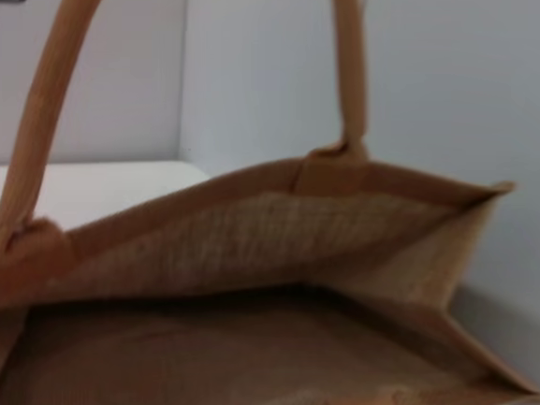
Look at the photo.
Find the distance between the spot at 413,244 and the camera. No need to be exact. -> 34 centimeters
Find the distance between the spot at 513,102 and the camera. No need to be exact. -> 38 centimeters
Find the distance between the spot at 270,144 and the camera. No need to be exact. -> 67 centimeters
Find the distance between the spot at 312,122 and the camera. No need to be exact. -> 59 centimeters
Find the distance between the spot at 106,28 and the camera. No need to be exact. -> 81 centimeters
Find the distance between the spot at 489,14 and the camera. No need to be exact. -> 40 centimeters
